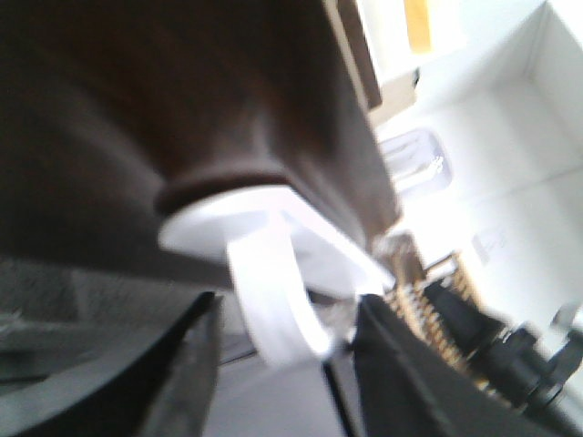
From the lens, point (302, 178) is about 9.6 cm away.
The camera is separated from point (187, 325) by 9.3 cm.
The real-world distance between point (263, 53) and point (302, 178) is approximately 3.9 cm.
